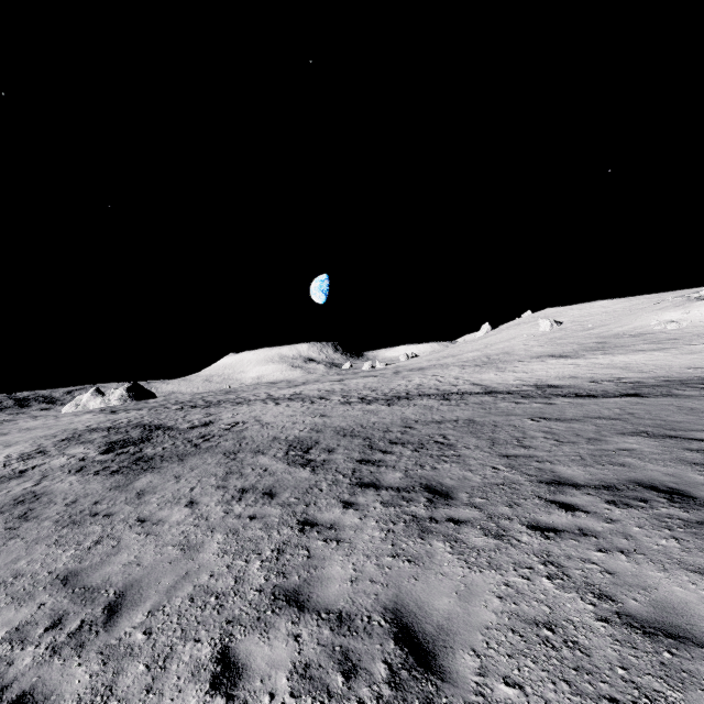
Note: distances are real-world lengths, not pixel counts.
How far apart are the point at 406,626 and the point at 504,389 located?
22.6 m

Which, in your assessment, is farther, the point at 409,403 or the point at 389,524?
the point at 409,403

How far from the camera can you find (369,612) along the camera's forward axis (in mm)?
4211

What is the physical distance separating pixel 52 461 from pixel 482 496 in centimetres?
1984

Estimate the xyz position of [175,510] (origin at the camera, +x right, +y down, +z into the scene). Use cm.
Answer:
(-419, 377, 835)

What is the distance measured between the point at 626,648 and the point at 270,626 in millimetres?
3688

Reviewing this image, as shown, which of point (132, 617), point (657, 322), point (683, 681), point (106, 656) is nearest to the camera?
point (683, 681)

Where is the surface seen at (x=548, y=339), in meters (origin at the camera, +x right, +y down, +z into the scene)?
(29.20, -1.88, 52.34)

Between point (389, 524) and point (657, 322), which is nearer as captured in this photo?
point (389, 524)

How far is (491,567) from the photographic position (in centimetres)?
480

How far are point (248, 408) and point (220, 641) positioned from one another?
30008mm

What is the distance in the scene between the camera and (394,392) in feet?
104

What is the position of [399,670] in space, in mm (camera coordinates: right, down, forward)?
(459, 3053, 3375)

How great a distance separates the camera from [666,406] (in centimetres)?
1338

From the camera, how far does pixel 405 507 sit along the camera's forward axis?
7.04 m

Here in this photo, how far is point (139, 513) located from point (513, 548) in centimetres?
826

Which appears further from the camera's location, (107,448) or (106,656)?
(107,448)

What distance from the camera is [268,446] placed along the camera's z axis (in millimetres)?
14625

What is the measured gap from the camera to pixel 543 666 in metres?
3.25

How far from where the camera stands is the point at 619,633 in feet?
11.5

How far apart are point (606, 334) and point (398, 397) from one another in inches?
1253

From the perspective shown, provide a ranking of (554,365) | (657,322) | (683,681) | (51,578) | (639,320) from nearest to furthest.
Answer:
(683,681), (51,578), (554,365), (657,322), (639,320)

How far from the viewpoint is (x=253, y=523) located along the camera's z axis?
7.15m
